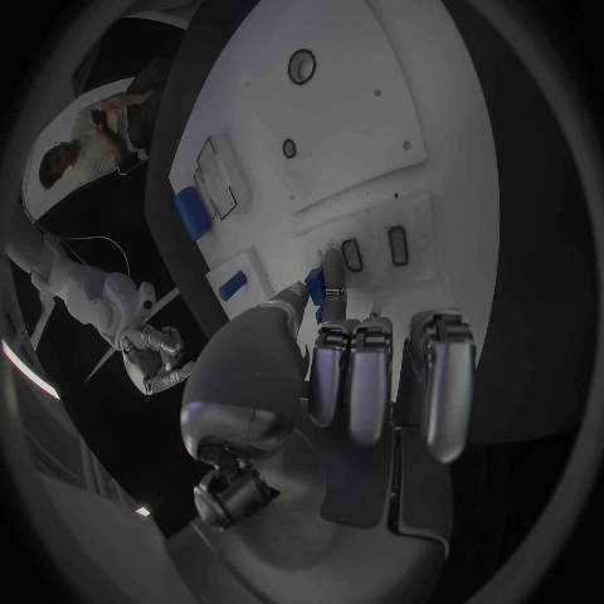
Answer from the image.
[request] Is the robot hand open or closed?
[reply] Partly closed, pinching a blue object
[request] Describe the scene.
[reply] A metallic robot hand reaches over a white table, pinching a blue object near a board with holes in it. Other blue pieces lie on the table. Another robot arm and a person in a light shirt are off to the left.
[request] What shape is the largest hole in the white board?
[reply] Round
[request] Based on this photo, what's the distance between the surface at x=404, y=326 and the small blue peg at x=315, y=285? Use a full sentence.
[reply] distance from the surface at x=404, y=326 to the small blue peg at x=315, y=285 is roughly 9.2 cm
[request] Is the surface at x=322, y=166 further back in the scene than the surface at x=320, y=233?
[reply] No.
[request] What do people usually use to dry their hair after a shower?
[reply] A towel or hair dryer
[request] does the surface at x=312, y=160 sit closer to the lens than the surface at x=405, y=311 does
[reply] Yes.
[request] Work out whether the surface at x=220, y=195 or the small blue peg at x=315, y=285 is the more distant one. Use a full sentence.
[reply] Measured from the camera, the farther of the surface at x=220, y=195 and the small blue peg at x=315, y=285 is the surface at x=220, y=195.
